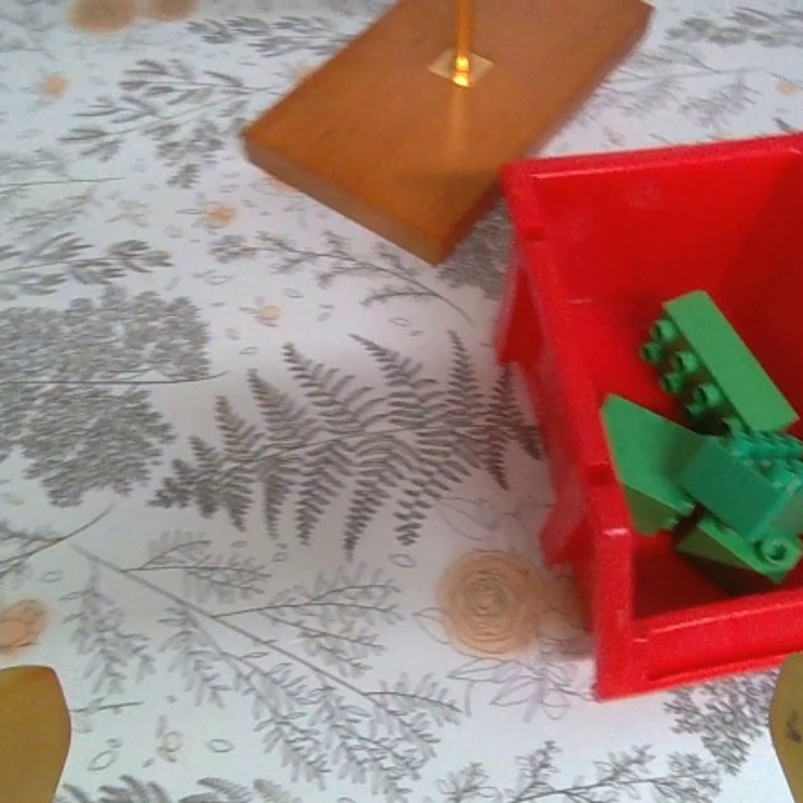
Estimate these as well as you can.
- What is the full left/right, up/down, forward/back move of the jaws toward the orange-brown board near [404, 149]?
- 0.003 metres left, 0.048 metres up, 0.301 metres forward
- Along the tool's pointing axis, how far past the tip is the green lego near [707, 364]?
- about 0.184 metres
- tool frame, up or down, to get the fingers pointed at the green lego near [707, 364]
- down
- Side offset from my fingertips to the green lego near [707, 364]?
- 0.113 metres right
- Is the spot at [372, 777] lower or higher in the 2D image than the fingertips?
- lower
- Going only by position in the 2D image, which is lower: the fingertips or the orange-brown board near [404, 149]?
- the fingertips
